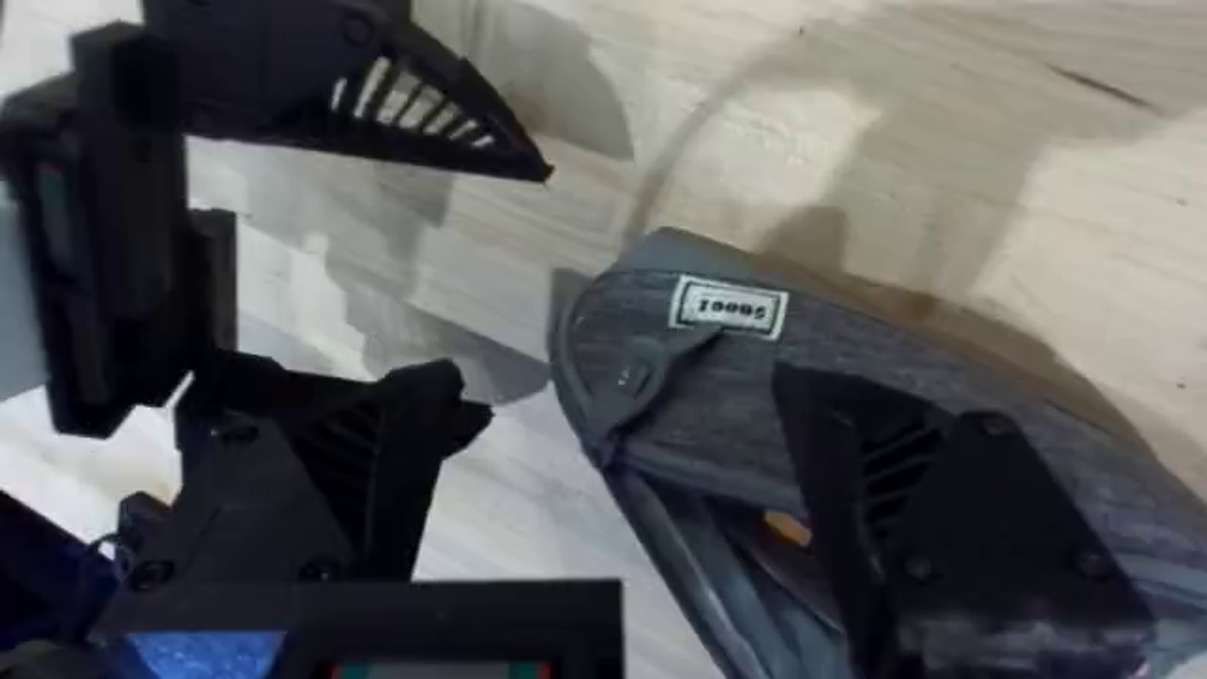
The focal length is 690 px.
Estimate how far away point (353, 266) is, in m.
0.33
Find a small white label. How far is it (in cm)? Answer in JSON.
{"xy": [740, 308], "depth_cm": 22.8}
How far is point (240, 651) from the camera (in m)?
0.10
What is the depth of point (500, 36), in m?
0.27
